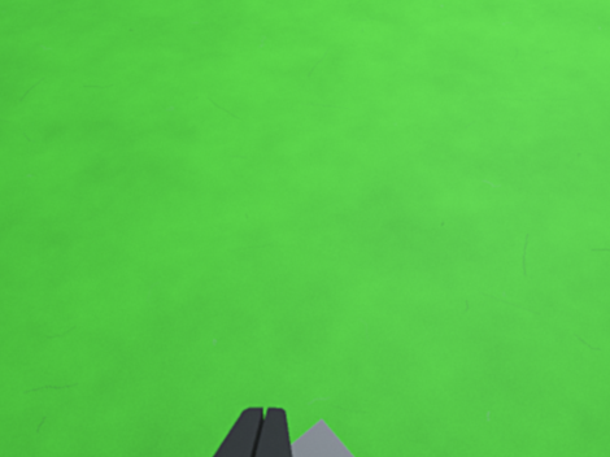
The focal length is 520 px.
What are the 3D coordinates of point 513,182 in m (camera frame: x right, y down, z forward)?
(0.111, -0.025, 0.270)

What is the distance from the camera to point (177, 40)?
37.2 cm

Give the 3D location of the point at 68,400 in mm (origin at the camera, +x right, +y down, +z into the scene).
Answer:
(-92, 67, 205)

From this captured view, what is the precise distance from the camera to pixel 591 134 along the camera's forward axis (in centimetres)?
29.2

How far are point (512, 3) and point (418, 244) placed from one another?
0.252m

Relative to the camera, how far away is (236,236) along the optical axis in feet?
0.836

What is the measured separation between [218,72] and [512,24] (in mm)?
213

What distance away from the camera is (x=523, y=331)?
0.213 m

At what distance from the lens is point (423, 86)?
0.328 metres

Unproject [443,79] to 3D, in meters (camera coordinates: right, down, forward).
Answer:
(0.089, -0.095, 0.332)

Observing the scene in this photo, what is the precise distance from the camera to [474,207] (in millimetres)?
260

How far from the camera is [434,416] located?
0.192 metres

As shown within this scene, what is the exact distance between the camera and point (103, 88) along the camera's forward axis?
33.9 cm

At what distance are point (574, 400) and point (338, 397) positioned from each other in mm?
92

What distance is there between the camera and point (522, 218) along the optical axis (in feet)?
0.833
